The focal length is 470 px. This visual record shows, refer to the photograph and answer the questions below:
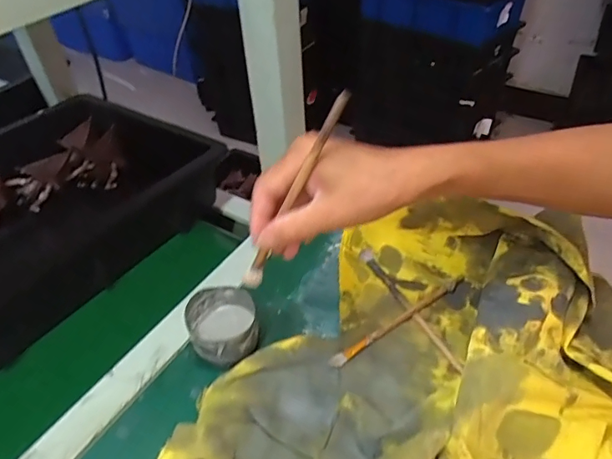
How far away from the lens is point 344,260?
0.54 meters

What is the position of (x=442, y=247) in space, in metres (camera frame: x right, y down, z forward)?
(0.160, 0.021, 0.556)

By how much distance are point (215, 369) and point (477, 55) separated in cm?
137.7

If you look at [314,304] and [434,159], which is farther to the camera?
[314,304]

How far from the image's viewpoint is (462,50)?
1.48 m

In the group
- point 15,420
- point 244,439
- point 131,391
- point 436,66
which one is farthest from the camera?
point 436,66

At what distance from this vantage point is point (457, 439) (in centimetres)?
33.8

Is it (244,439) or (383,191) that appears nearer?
(383,191)

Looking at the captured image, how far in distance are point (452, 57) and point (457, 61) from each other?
22mm

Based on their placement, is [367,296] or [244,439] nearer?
[244,439]

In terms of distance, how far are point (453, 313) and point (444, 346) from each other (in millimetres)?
42

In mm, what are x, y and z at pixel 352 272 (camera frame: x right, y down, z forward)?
(53, 49, 533)

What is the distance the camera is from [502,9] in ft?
4.40

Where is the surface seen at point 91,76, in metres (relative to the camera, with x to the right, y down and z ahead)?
(-0.355, -0.253, 0.781)

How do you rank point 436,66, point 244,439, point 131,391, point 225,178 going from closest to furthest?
1. point 244,439
2. point 131,391
3. point 225,178
4. point 436,66

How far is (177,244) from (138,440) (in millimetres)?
270

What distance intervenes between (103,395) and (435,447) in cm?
30.2

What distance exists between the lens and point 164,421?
0.42 metres

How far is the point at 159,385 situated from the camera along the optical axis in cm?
44.6

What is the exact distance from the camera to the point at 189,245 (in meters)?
0.63

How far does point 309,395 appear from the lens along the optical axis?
0.43m

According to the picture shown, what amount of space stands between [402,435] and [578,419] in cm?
13.5

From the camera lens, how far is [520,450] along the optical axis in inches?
14.33
